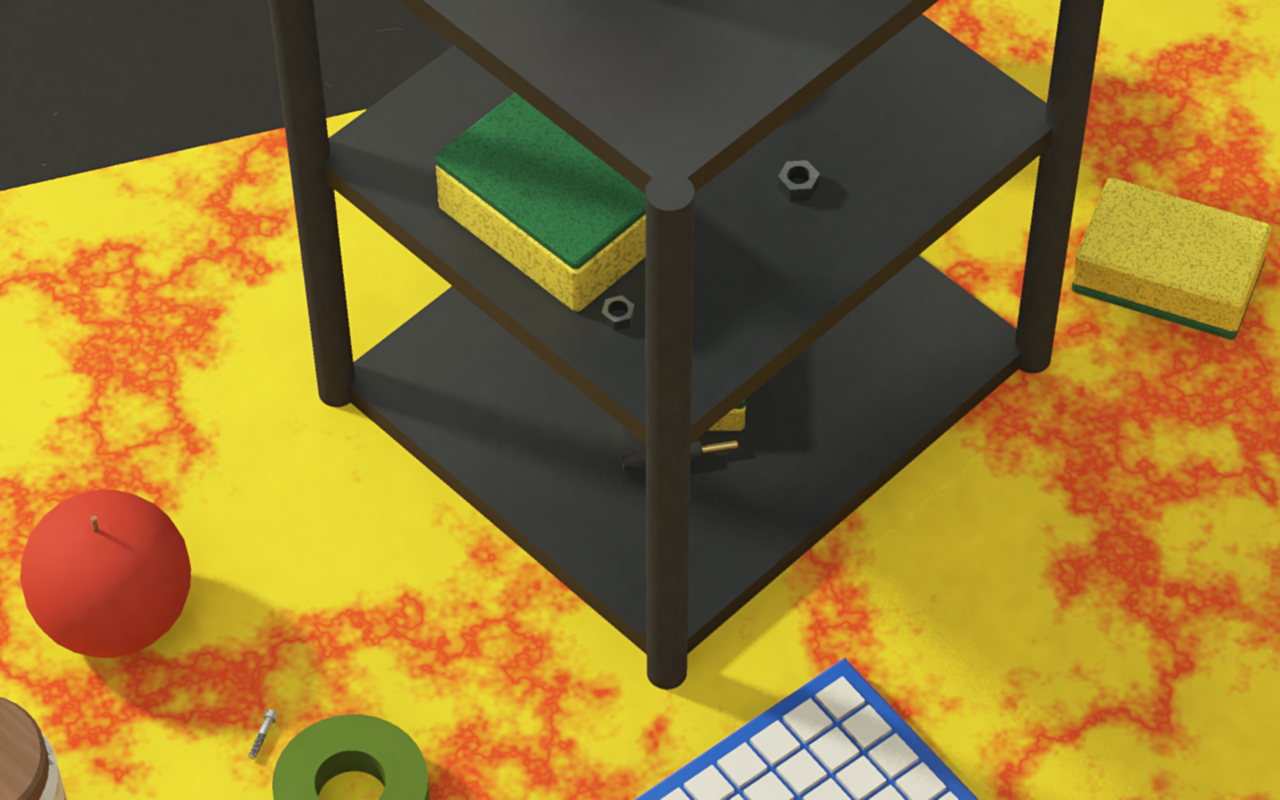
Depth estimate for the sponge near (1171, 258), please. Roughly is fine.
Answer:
about 6 ft
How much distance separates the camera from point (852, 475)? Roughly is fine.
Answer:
about 6 ft
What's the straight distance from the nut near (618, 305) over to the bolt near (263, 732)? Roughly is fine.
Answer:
about 1 ft
